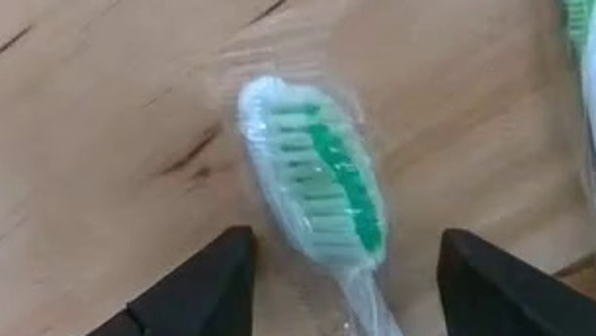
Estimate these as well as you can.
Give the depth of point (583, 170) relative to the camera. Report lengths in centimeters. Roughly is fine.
Roughly 11 centimeters from the viewpoint.
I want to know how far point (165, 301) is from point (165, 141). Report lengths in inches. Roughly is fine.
It's about 2 inches.
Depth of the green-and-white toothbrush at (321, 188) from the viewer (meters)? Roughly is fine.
Approximately 0.11 meters.
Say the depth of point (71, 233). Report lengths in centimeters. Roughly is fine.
Estimated at 12 centimeters.
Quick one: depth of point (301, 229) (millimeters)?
That's 111 millimeters.
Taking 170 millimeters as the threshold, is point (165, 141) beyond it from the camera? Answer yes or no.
no
